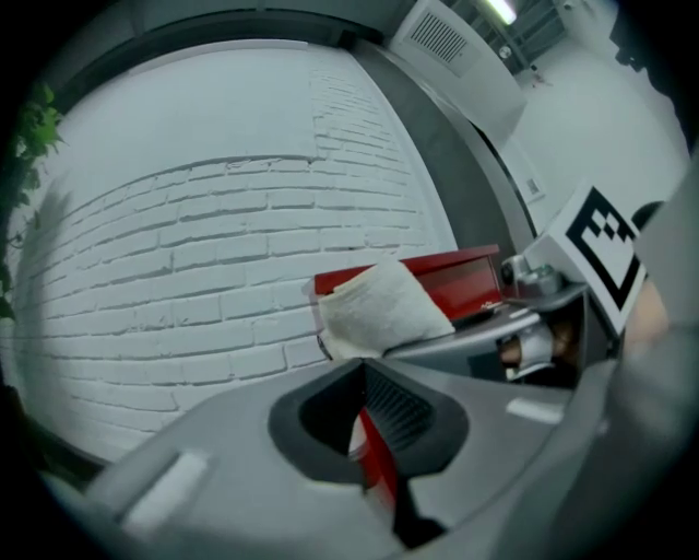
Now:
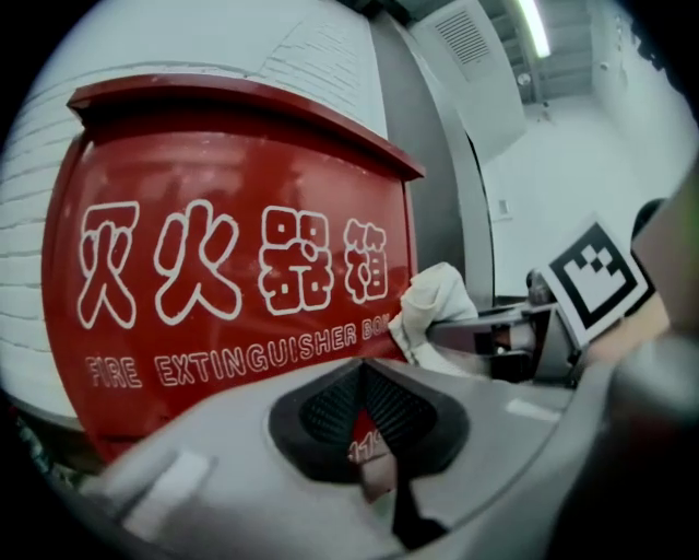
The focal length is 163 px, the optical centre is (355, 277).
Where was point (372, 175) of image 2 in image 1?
[481, 272]
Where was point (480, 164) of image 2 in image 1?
[496, 150]
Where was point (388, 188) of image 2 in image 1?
[487, 274]
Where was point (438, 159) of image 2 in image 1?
[486, 202]
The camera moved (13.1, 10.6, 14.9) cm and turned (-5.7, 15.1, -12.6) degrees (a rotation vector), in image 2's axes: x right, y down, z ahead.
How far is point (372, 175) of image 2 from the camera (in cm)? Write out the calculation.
Match in image 1: (481, 272)
Lens distortion: too large to triangulate
Depth ≈ 14.7 cm
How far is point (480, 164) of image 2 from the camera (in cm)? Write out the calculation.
Match in image 1: (496, 150)
Lens distortion: too large to triangulate
Depth ≈ 217.0 cm
